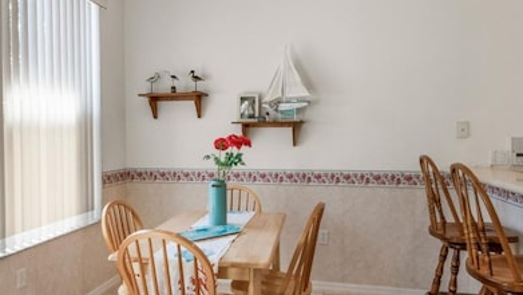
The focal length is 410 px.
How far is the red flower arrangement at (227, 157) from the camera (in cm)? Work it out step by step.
Edge pixels: (215, 173), (251, 144)
Real size ~ 25.6 cm
Size in pixels = sqrt((251 - 215)**2 + (173 - 144)**2) = 46 px
Depth = focal length * real size / size in pixels = 410 * 25.6 / 46 = 228.2 cm
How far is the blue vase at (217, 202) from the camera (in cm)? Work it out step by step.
Edge pixels: (217, 178), (217, 226)
Real size ~ 26.5 cm
Size in pixels = 226 - 178 = 48 px
Depth = focal length * real size / size in pixels = 410 * 26.5 / 48 = 226.4 cm
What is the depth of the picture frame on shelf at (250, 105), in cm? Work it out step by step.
Edge pixels: (250, 92), (250, 119)
Real size ~ 21.5 cm
Size in pixels = 119 - 92 = 27 px
Depth = focal length * real size / size in pixels = 410 * 21.5 / 27 = 326.5 cm
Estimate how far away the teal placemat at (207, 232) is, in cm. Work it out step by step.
Edge pixels: (184, 237), (238, 226)
Real size ~ 29.0 cm
Size in pixels = sqrt((238 - 184)**2 + (237 - 226)**2) = 55 px
Depth = focal length * real size / size in pixels = 410 * 29.0 / 55 = 216.2 cm
